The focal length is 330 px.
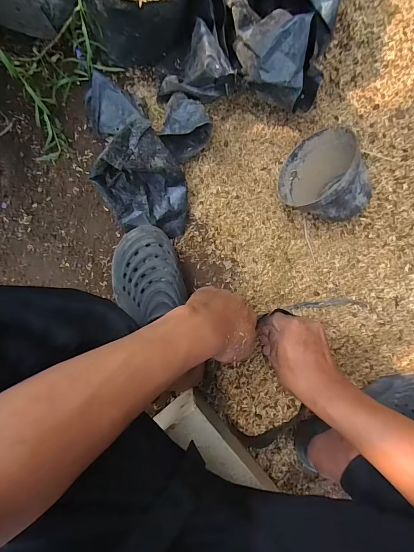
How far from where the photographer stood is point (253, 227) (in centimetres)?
58.3

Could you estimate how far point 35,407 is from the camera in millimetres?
210

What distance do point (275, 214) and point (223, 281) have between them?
148 mm

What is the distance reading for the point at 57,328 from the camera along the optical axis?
0.301 metres

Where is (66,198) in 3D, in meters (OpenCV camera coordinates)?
(-0.246, -0.135, 0.584)

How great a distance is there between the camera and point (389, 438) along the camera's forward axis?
0.306m

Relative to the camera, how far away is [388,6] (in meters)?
0.592

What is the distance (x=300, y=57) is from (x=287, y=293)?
34.6cm

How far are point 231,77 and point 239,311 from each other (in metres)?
0.356

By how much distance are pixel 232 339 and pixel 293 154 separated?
0.369m

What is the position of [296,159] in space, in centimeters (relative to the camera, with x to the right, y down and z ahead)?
(15.2, -19.9, 57.1)

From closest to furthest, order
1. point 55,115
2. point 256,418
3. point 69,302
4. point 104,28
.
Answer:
point 69,302 < point 256,418 < point 104,28 < point 55,115

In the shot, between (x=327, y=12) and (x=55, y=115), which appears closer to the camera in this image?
(x=327, y=12)

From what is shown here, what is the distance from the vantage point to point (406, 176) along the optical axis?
0.538m

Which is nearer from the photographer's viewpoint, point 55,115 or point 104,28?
point 104,28

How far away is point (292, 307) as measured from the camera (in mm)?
584

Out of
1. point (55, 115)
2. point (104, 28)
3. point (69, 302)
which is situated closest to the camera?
point (69, 302)

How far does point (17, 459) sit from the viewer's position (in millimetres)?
191

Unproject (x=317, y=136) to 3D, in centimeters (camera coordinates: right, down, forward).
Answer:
(18.1, -22.9, 54.9)

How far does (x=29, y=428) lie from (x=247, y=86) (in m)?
0.522

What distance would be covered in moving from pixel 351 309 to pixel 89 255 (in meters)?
0.451

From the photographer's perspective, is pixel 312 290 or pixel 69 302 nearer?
pixel 69 302

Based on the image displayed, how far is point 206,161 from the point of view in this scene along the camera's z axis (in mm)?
574
